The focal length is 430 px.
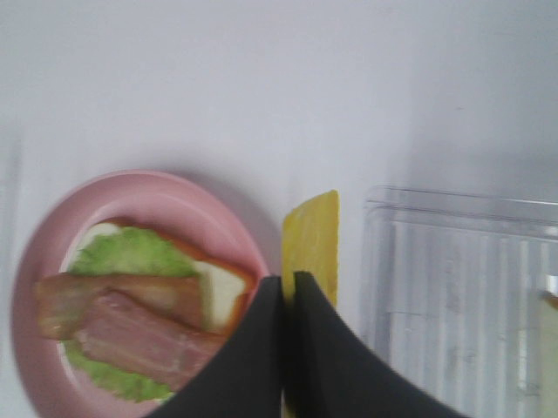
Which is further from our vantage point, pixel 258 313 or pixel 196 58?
pixel 196 58

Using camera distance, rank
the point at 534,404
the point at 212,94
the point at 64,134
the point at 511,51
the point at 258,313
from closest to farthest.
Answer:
the point at 258,313 < the point at 534,404 < the point at 511,51 < the point at 212,94 < the point at 64,134

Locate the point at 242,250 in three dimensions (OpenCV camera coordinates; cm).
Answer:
(-2.5, 3.9, 30.1)

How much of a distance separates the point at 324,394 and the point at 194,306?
22.8cm

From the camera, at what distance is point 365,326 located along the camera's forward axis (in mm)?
287

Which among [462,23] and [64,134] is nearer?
[462,23]

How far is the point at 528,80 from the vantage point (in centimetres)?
27.8

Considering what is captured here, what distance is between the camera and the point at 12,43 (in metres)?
0.374

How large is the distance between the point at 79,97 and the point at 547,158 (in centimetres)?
34.2

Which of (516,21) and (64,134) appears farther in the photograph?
(64,134)

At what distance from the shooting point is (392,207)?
29.0cm

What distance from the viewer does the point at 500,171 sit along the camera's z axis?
10.92 inches

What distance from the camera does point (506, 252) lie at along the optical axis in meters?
0.273

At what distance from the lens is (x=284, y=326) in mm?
103

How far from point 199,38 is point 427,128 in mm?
181

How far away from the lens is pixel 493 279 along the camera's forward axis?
27.3cm

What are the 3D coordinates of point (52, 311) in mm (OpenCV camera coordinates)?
(-156, 82, 304)

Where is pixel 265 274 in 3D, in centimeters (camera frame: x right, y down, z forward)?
(-0.9, 5.3, 28.1)

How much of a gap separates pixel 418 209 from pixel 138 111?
221mm

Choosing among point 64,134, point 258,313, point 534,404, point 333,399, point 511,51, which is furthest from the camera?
point 64,134

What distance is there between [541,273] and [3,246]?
0.397 meters

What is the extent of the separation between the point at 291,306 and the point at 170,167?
0.248 metres

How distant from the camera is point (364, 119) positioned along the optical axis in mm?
300
